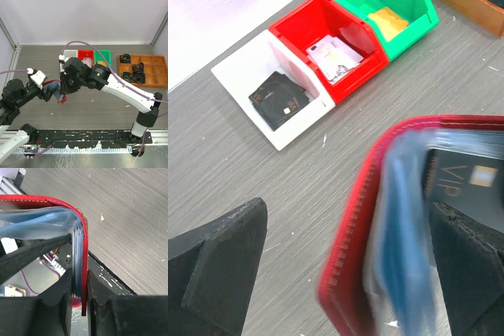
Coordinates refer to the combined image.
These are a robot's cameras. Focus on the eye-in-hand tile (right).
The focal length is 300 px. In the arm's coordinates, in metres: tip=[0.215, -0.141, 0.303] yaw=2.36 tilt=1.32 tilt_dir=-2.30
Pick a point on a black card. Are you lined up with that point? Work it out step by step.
Black card: pixel (279, 101)
Where the gripper would land if lowered vertically: (386, 273)
Error right in the image ≈ -0.174 m
Error up in the image ≈ 0.289 m
Image right, in the arm's axes = (cos(yaw), sin(yaw)) = (cos(2.36), sin(2.36)) = (-0.710, 0.704)
Image up, in the arm's axes = (-sin(yaw), cos(yaw)) = (-0.704, -0.710)
Move = error right · image right + error up · image up = -0.174 · (-0.710, 0.704) + 0.289 · (-0.704, -0.710) = (-0.080, -0.328) m
Goal = tip + move = (0.215, -0.141) + (-0.080, -0.328) = (0.135, -0.469) m
Length of the move = √((-0.080)² + (-0.328)²) = 0.338 m
Lined up (within 0.02 m)? 0.338 ≥ 0.02, so no
